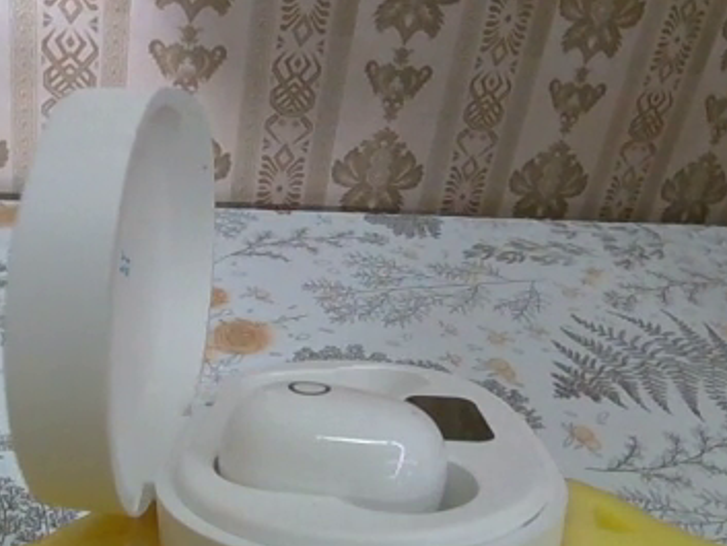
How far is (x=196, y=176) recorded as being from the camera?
99mm

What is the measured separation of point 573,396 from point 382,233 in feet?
0.596

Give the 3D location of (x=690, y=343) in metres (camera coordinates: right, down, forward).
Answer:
(0.205, 0.044, 0.507)

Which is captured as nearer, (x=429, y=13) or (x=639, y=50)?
(x=429, y=13)

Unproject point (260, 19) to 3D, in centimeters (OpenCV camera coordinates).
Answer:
(-6.5, -16.1, 50.1)

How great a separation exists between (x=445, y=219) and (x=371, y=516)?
0.534 m

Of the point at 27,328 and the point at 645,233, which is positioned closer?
the point at 27,328

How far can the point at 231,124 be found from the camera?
532 millimetres

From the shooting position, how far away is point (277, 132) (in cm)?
54.5

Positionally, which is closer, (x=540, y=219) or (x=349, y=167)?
(x=349, y=167)

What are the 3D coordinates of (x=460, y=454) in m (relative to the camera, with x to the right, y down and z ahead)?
(0.009, 0.017, 0.078)

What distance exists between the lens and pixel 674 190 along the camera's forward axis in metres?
0.668

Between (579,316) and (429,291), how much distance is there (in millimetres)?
97

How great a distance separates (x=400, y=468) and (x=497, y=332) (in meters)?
0.413

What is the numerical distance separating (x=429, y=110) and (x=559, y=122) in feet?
0.348

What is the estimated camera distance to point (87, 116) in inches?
2.56

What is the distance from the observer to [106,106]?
0.066 metres

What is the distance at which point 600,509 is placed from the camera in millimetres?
80

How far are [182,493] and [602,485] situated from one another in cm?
34.5

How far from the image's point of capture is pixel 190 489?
6.9 cm

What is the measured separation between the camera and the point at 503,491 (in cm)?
7.1

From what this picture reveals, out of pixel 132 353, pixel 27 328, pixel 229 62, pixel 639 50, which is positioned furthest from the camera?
pixel 639 50

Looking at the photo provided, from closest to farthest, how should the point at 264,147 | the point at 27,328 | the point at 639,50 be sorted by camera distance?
the point at 27,328, the point at 264,147, the point at 639,50
